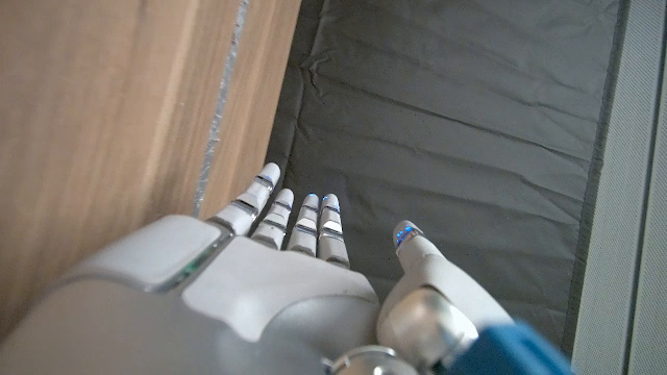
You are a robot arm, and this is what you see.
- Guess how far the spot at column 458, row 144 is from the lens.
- Approximately 563 mm.
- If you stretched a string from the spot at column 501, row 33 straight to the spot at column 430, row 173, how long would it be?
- Approximately 381 mm.
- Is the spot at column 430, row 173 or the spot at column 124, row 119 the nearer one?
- The spot at column 124, row 119.
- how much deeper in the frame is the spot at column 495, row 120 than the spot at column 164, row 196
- Approximately 389 mm.
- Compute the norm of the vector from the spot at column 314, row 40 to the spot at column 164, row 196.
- Approximately 480 mm.
